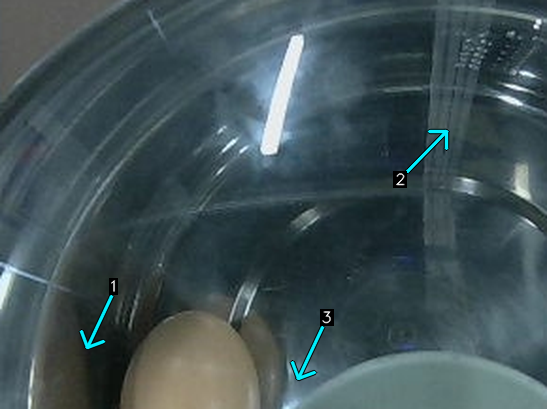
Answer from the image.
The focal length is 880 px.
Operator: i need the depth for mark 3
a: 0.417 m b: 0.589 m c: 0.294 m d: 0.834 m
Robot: c: 0.294 m
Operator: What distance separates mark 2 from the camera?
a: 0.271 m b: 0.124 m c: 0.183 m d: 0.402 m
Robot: a: 0.271 m
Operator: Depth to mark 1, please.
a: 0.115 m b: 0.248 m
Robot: b: 0.248 m
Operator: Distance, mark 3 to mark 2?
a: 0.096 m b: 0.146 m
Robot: a: 0.096 m
